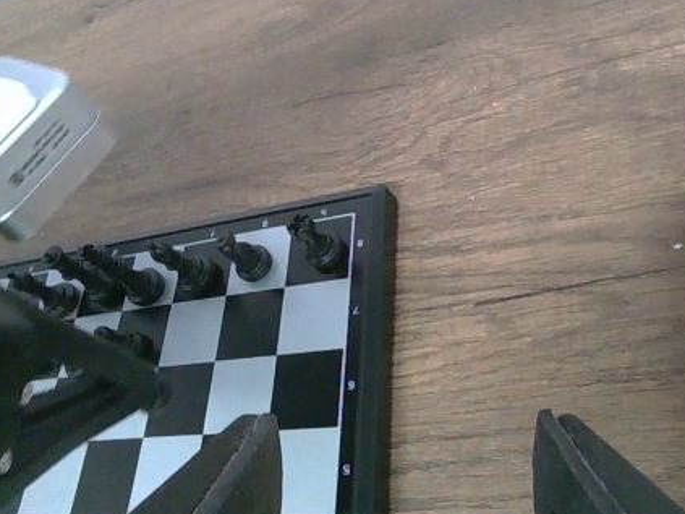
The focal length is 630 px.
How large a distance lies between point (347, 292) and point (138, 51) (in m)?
0.30

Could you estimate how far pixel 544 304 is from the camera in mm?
248

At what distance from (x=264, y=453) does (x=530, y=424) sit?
164mm

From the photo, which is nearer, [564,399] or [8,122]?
[8,122]

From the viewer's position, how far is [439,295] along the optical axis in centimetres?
27.1

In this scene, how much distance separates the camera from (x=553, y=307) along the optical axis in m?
0.25

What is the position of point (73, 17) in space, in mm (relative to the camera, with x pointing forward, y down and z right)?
(545, -204, -228)

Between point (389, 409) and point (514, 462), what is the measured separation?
0.05 meters

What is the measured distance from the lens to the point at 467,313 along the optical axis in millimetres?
261

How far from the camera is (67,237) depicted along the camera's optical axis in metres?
0.41

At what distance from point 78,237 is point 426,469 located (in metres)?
0.27

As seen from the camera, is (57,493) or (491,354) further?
(57,493)

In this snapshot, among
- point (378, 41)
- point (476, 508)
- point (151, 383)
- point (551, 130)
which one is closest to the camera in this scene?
point (476, 508)

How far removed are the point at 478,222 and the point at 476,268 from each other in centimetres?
2.2

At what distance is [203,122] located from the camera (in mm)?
399

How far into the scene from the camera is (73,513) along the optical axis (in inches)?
11.28

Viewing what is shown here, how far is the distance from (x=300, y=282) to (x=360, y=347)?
4.6 centimetres

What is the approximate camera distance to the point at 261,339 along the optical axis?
283 mm

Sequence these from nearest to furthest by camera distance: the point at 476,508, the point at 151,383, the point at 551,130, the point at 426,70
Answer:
the point at 476,508 → the point at 151,383 → the point at 551,130 → the point at 426,70

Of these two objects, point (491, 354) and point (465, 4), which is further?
point (465, 4)

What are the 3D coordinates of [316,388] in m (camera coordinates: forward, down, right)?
(0.260, 0.053, -0.010)

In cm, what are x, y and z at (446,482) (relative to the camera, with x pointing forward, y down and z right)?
(23.6, 8.3, 3.9)

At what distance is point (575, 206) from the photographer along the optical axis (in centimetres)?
26.0
